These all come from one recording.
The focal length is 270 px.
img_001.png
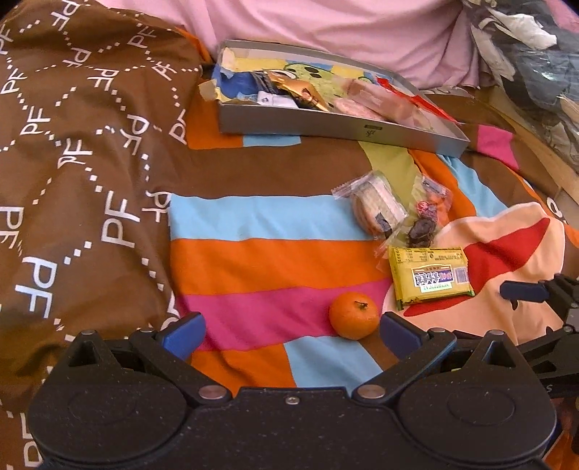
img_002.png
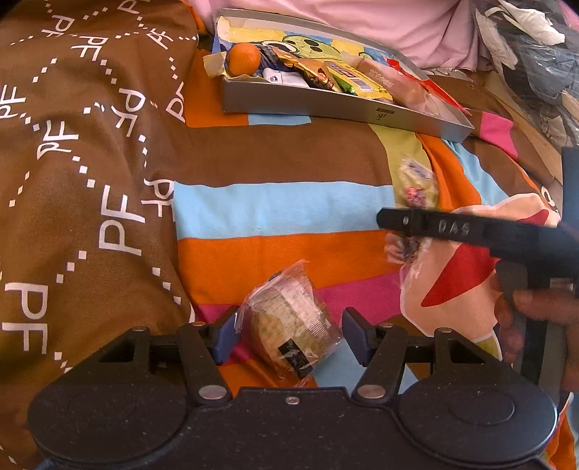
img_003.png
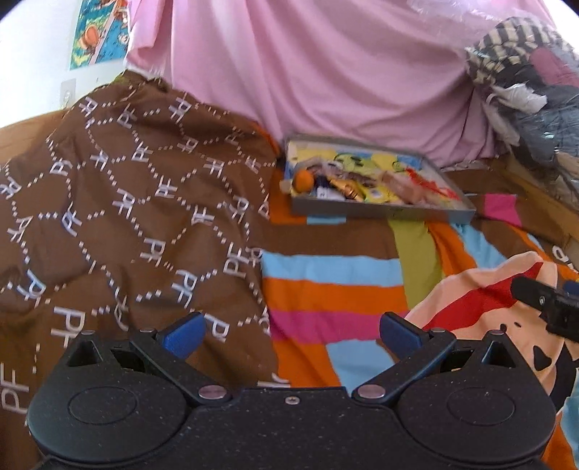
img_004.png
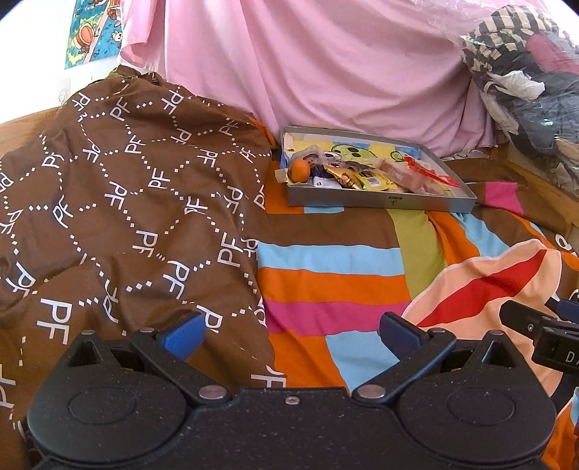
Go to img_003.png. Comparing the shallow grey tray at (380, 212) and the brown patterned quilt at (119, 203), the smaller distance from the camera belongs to the brown patterned quilt.
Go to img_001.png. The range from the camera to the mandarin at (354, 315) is 17.7 centimetres.
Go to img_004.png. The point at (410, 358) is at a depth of 7.5 centimetres.
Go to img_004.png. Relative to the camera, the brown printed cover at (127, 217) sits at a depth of 25.5 centimetres.
